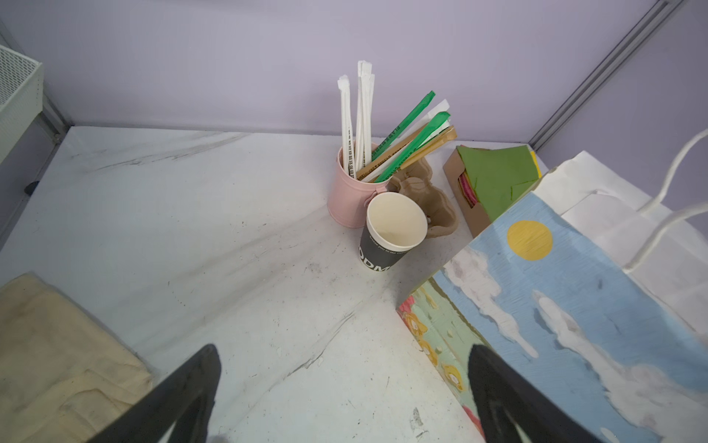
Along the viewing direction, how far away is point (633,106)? roughly 585 mm
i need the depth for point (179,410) roughly 72 mm
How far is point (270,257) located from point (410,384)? roughly 265 mm
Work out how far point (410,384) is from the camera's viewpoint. roughly 340 mm
